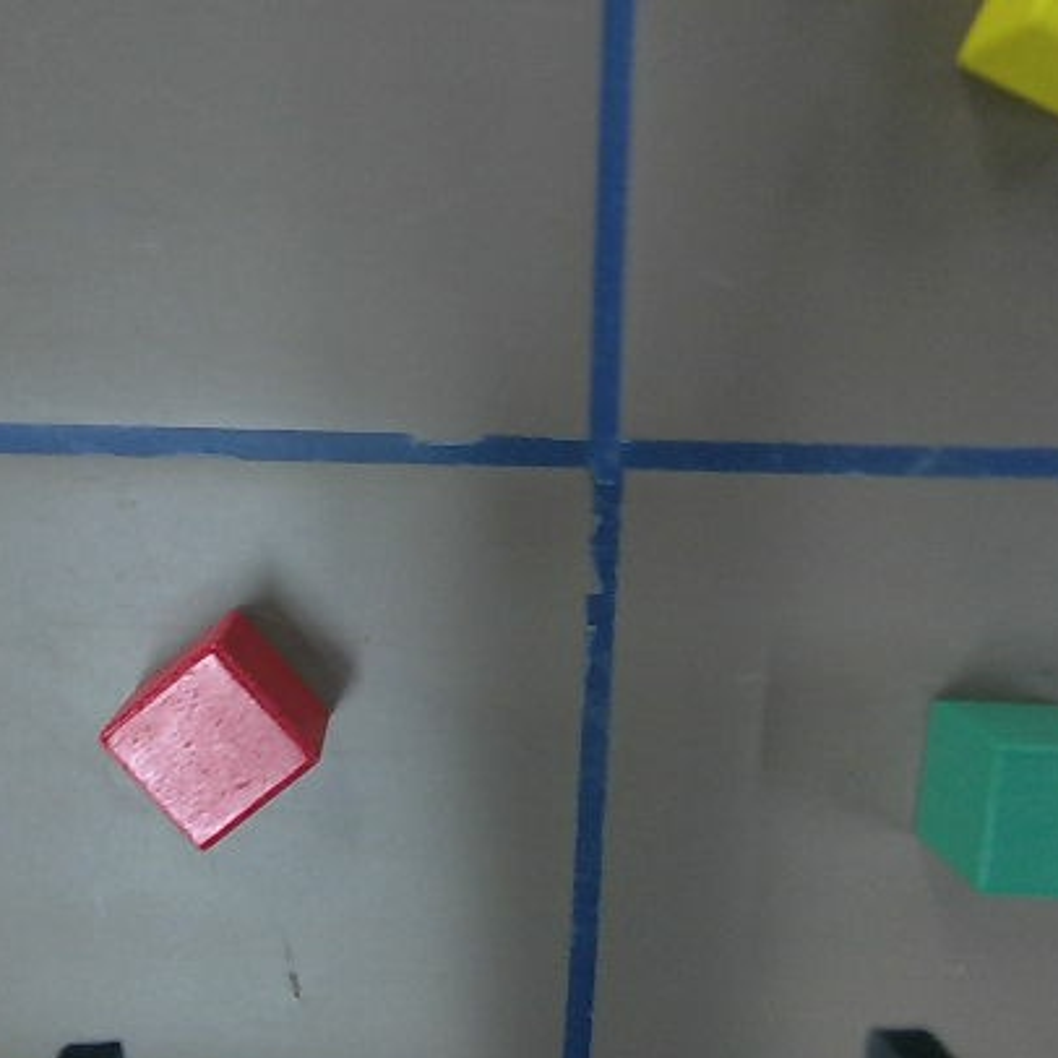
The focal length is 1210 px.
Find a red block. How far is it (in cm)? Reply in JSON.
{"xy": [225, 728], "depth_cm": 36.5}
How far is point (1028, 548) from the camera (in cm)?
39.9
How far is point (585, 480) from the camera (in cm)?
39.7
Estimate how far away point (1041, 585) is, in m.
0.402
